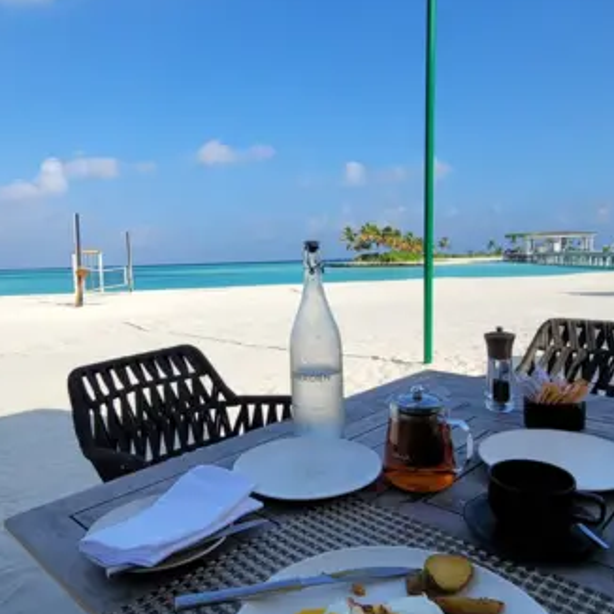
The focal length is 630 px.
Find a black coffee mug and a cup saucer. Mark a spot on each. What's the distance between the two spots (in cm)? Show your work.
Black coffee mug: pixel (537, 498), depth ~ 57.7 cm
Cup saucer: pixel (526, 541), depth ~ 58.5 cm
Gap in the image plane ~ 4.3 cm
Depth gap = 58.5 - 57.7 = 0.8 cm
Distance = sqrt(gap in the image plane**2 + depth gap**2) = sqrt(4.3**2 + 0.8**2) = 4.4 cm
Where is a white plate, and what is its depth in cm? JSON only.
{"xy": [567, 456], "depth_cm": 79.1}
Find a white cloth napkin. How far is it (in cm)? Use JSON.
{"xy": [174, 520], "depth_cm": 60.8}
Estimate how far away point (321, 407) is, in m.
0.91
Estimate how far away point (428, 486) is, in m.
0.72
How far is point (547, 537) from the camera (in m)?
0.58
